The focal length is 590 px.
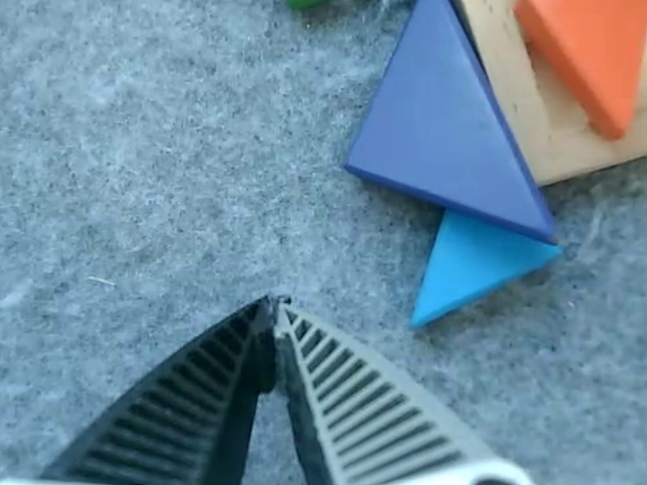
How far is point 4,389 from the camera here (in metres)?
0.145

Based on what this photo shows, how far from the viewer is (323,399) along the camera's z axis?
0.096m

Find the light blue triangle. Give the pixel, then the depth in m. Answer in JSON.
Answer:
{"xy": [475, 266], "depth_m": 0.123}

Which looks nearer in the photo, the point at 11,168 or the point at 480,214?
the point at 480,214

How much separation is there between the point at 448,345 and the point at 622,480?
0.142 feet

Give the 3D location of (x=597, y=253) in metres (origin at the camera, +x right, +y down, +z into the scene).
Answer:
(0.058, 0.002, 0.129)

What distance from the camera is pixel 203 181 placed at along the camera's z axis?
14.2cm

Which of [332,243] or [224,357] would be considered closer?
[224,357]

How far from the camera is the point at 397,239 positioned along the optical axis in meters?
0.135

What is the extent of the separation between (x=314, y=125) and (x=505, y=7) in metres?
0.048

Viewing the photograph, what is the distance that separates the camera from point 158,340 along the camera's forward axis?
14.1 cm

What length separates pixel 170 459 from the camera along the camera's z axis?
0.084m

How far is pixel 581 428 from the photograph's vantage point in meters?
0.127

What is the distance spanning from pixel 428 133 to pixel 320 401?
58mm

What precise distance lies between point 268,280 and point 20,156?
0.071 meters

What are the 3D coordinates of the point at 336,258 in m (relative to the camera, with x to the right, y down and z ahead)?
(0.003, 0.004, 0.136)

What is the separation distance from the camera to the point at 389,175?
12.3 cm
